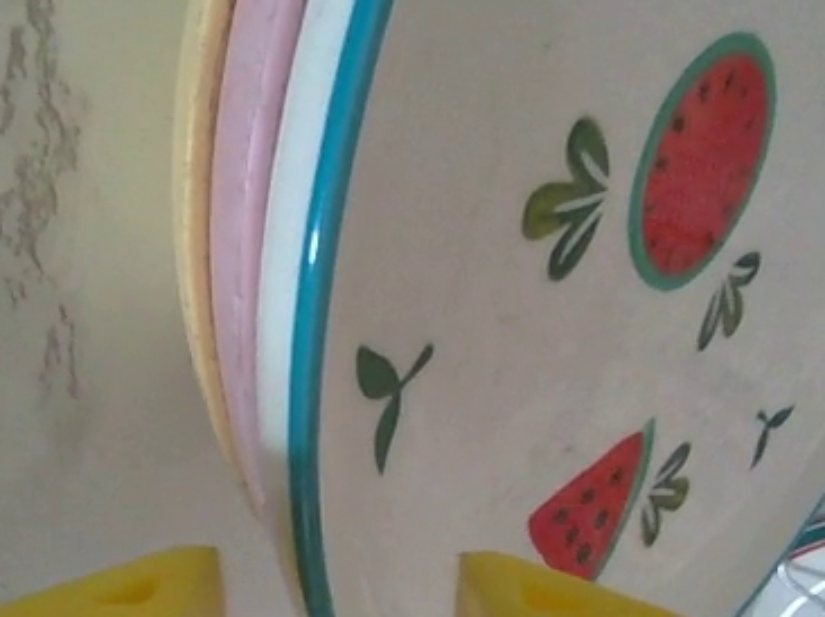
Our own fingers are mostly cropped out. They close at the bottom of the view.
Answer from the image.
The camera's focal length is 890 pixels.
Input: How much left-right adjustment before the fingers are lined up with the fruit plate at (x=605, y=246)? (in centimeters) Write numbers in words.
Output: right by four centimetres
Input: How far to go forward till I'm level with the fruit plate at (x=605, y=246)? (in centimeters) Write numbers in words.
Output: five centimetres
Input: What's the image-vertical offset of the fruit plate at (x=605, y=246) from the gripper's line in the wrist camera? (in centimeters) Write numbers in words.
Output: up by two centimetres
